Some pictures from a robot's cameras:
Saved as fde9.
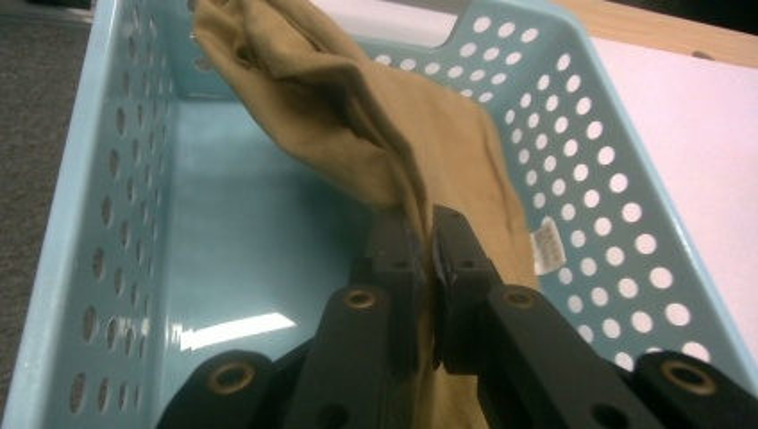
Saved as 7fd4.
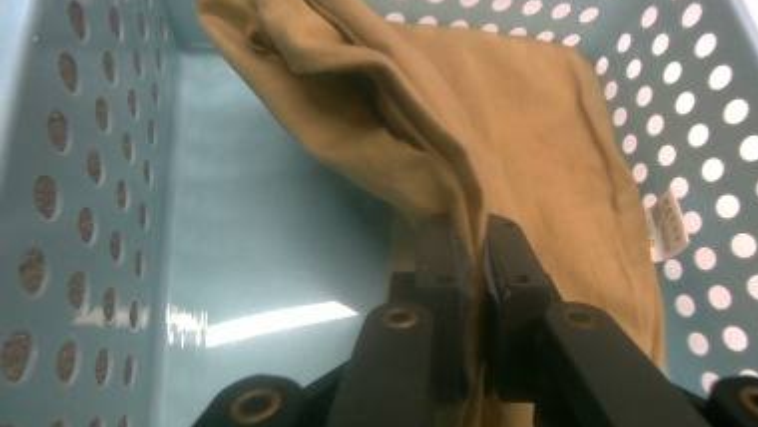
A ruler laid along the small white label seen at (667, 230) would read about 25 millimetres.
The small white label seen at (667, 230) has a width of 15 millimetres.
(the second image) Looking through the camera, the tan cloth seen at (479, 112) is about 189 millimetres away.
